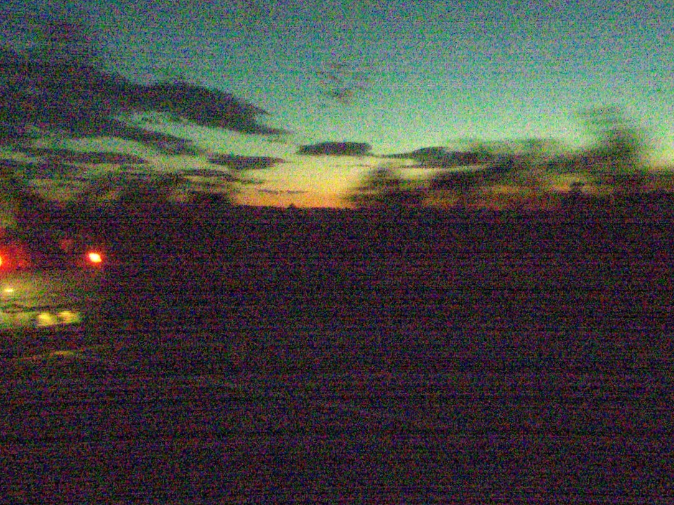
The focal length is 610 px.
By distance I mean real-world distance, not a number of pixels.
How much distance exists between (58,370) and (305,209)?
20.3 meters

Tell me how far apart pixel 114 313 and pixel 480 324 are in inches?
223

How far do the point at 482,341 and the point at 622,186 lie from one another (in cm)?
965

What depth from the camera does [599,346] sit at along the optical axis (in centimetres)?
798

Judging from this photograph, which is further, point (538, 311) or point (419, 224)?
point (419, 224)

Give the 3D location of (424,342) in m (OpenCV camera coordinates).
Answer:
(1.28, 1.25, 8.77)

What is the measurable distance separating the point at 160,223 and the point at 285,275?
1355cm

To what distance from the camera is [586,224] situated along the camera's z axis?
54.1 ft

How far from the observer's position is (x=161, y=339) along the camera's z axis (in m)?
9.49

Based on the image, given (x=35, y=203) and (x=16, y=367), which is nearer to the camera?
(x=16, y=367)

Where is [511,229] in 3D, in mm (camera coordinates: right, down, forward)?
(5277, -671, 17891)

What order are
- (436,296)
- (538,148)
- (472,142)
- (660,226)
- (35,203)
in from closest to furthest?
(436,296), (660,226), (538,148), (472,142), (35,203)

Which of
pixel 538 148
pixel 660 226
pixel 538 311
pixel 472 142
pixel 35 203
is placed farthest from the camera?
pixel 35 203

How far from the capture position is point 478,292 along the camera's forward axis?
44.2 feet

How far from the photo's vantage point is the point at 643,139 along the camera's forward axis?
53.0ft

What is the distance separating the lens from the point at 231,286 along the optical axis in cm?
1871

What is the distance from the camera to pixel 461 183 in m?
19.3

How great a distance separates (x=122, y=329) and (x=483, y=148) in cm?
1332

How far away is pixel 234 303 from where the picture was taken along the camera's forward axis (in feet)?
47.2

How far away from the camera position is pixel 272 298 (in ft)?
50.5

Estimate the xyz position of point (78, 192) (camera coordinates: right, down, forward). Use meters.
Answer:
(-13.70, -3.16, 35.41)

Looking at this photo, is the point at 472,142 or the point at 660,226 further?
the point at 472,142

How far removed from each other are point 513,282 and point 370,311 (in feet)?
10.7
